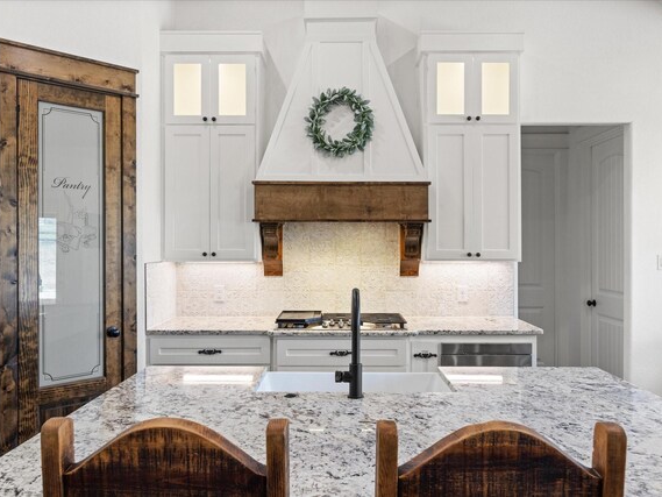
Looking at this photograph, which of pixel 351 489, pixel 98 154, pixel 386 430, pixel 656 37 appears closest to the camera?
pixel 386 430

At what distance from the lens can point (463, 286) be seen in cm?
396

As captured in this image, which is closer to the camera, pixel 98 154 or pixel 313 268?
pixel 98 154

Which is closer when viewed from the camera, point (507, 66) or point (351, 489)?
point (351, 489)

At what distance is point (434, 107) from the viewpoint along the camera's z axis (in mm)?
3630

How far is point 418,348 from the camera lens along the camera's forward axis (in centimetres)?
340

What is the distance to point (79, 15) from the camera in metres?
3.10

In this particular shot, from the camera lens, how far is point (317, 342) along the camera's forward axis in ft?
11.1

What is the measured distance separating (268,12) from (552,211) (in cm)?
326

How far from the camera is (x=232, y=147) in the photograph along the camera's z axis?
3.66m

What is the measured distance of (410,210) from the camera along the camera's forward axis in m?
3.55

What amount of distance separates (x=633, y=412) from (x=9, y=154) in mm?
3094

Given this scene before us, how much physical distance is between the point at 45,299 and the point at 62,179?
0.70 m

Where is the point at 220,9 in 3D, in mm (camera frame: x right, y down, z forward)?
(-849, -1834, 3988)

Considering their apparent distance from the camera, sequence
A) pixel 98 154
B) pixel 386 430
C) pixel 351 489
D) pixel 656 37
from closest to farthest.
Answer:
pixel 386 430 → pixel 351 489 → pixel 98 154 → pixel 656 37

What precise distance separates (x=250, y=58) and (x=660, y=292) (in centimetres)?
348

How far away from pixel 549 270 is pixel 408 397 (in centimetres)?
397

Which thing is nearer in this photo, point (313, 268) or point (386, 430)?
point (386, 430)

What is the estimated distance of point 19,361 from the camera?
284cm

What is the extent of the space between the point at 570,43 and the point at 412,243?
6.42 feet

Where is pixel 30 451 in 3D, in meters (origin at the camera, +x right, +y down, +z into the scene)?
(-0.75, 0.50, 1.30)

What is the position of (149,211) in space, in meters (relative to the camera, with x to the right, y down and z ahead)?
(-1.23, -0.25, 3.52)

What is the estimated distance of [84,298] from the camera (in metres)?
3.14
